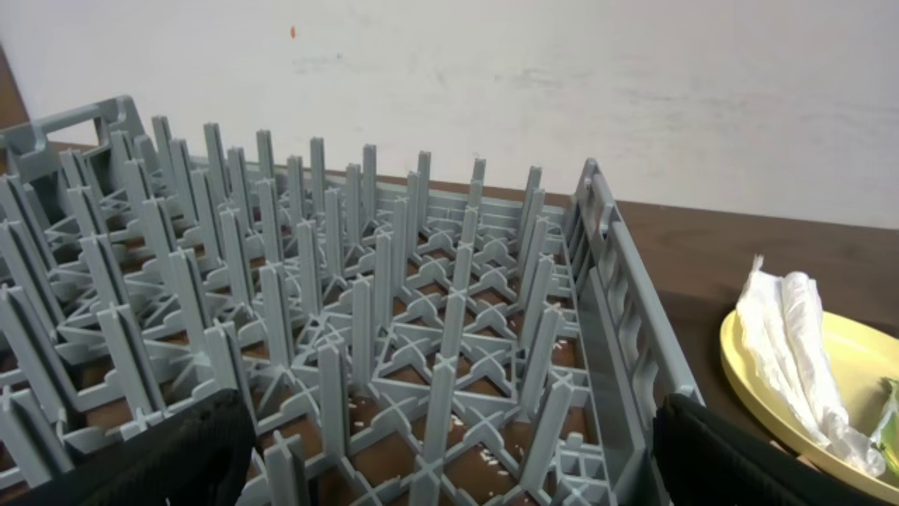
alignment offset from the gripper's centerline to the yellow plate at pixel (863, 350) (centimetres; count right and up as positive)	34, -17
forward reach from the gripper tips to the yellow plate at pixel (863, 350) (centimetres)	23
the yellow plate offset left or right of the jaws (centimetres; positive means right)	34
